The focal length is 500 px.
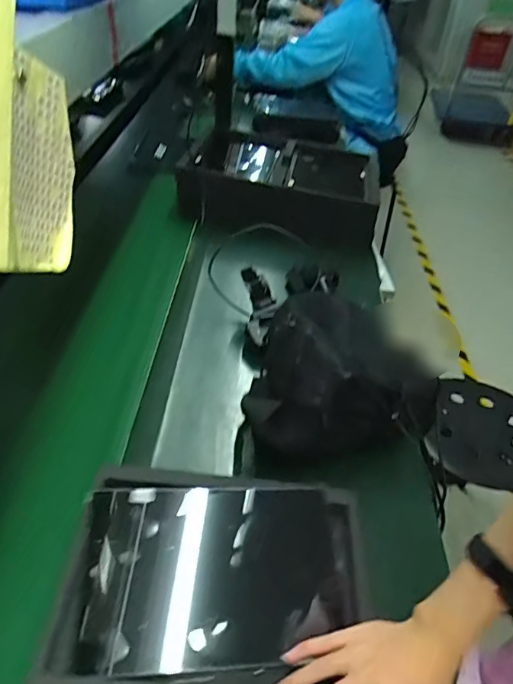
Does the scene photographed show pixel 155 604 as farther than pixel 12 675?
Yes

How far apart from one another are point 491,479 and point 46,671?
2.912ft

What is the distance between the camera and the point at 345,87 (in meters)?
2.59

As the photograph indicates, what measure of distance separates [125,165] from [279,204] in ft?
2.29

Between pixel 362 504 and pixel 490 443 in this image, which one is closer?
pixel 362 504

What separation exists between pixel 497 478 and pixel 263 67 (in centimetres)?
201.9

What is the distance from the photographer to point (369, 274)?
1.12 meters

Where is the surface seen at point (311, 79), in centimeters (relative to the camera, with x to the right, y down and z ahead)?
(25.2, -121.2, 232.3)

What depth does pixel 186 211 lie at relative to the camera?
3.666 ft

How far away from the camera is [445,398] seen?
1.19m

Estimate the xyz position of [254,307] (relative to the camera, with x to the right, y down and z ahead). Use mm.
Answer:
(-3, -59, 858)

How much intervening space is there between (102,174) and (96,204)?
2.131 feet

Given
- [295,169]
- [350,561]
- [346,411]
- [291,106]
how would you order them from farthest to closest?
1. [291,106]
2. [295,169]
3. [346,411]
4. [350,561]

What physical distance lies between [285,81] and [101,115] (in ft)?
3.06

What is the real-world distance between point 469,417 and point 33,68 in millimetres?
1092

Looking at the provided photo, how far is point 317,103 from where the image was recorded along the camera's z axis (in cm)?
258.1

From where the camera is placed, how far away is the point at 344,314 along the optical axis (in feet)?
2.37

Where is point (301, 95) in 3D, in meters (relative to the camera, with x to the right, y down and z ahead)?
(0.213, -1.172, 2.400)

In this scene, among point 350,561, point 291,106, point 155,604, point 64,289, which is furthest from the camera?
point 291,106

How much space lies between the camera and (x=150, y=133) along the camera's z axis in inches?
61.51

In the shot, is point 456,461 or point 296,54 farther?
point 296,54

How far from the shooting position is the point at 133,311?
3.392ft

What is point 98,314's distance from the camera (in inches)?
39.65
